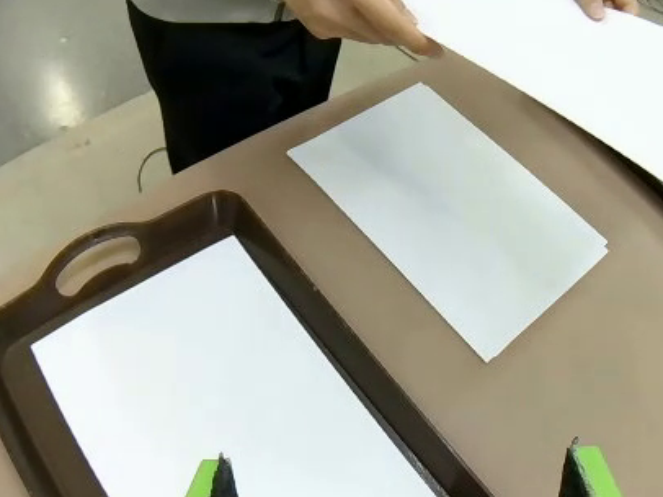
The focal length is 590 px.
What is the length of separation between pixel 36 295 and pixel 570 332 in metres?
0.496

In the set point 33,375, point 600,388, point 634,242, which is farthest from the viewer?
point 634,242

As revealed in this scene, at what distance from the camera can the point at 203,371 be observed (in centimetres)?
47.1

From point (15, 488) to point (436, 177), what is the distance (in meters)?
0.503

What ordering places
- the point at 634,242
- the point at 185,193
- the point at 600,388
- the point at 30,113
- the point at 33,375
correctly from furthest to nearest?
the point at 30,113 > the point at 634,242 > the point at 185,193 > the point at 600,388 > the point at 33,375

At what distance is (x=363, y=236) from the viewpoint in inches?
22.20

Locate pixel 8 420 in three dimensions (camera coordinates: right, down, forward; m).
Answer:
(-0.266, 0.136, 0.417)

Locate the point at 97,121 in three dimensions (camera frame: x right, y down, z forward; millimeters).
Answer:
(-789, -426, 1845)

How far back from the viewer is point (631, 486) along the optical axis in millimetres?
453

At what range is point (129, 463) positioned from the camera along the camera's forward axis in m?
0.420

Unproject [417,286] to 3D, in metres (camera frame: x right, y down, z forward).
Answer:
(0.079, 0.035, 0.541)

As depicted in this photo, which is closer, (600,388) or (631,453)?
(631,453)

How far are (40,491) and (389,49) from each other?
2.102 metres

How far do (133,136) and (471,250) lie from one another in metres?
1.523

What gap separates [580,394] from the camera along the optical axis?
19.63 inches

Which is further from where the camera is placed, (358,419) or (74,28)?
(74,28)

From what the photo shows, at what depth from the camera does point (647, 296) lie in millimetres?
570

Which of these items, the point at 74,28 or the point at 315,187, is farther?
the point at 74,28

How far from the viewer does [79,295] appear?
1.616 ft

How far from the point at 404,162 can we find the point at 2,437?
470 millimetres

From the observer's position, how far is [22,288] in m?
0.486

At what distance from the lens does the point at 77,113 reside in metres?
1.858

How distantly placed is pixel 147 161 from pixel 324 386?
147.4 cm
